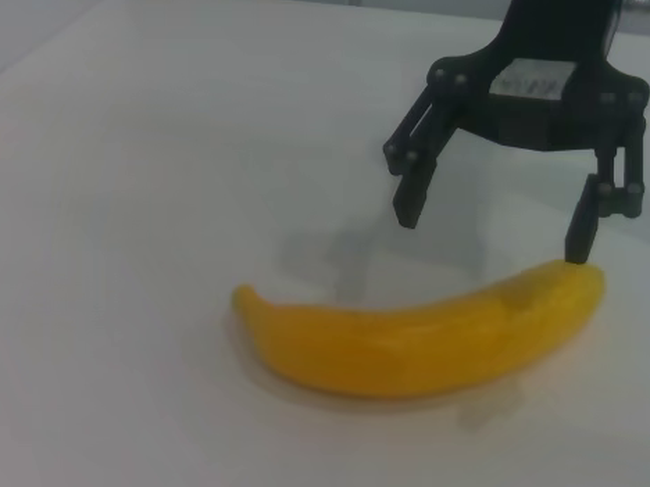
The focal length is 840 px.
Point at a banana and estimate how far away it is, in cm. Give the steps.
Pixel: (417, 339)
Opposite edges: (256, 347), (587, 321)
Size in pixels = sqrt((587 - 256)^2 + (347 - 321)^2) = 332 px
True size: about 15.6 cm
Distance from the camera = focal length * true size / size in pixels = 840 * 15.6 / 332 = 39.5 cm
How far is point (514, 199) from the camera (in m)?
0.513
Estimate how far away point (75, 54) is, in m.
0.713
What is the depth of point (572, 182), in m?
0.528
